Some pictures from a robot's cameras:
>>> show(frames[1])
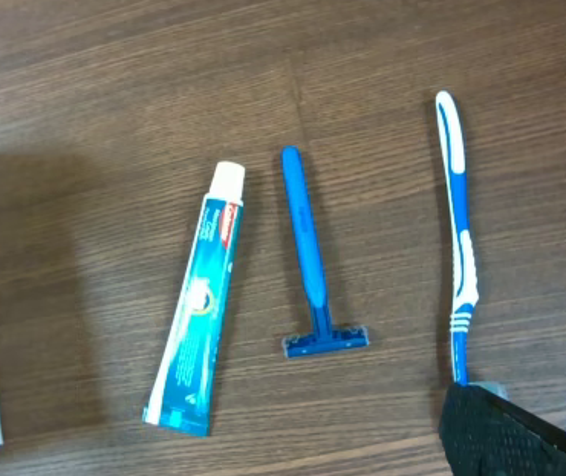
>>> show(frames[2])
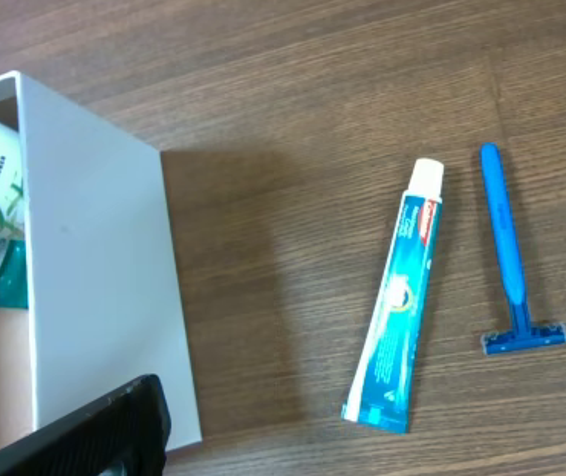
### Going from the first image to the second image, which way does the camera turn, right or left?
left

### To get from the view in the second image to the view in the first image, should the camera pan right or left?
right

